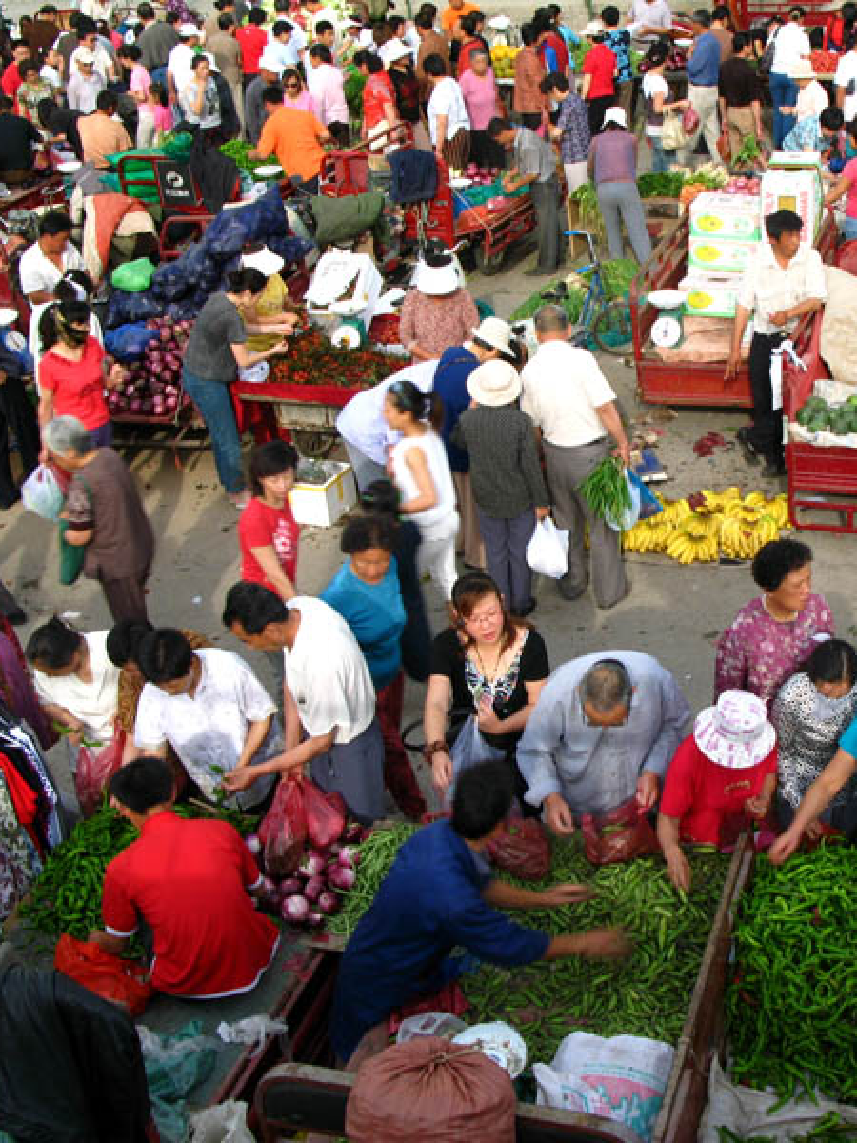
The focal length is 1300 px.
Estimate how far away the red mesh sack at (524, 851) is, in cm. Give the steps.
Opposite edges: (515, 812), (515, 878)
Actual size ≈ 25.2 cm
Size in pixels = 878 − 812 = 66 px
Distance = focal length × actual size / size in pixels = 1300 × 25.2 / 66 = 496.4 cm
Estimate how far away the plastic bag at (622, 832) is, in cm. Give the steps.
Opposite edges: (582, 842), (653, 821)
Actual size ≈ 29.1 cm
Size in pixels = √((653 − 582)² + (842 − 821)²) = 74 px
Distance = focal length × actual size / size in pixels = 1300 × 29.1 / 74 = 511.2 cm
